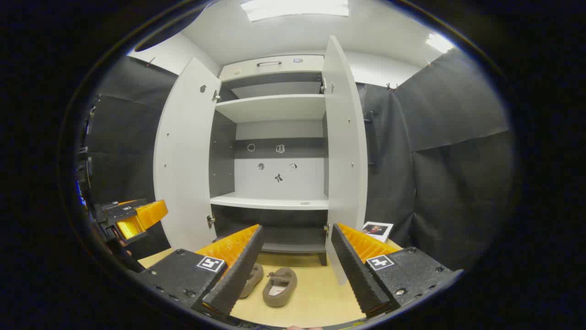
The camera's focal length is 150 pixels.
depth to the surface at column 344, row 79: 0.247 meters
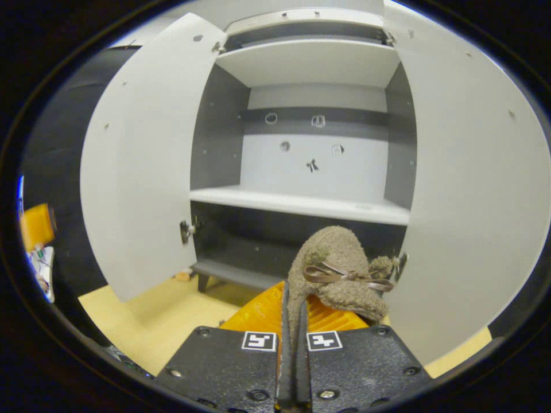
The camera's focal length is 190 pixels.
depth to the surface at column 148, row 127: 0.256 meters
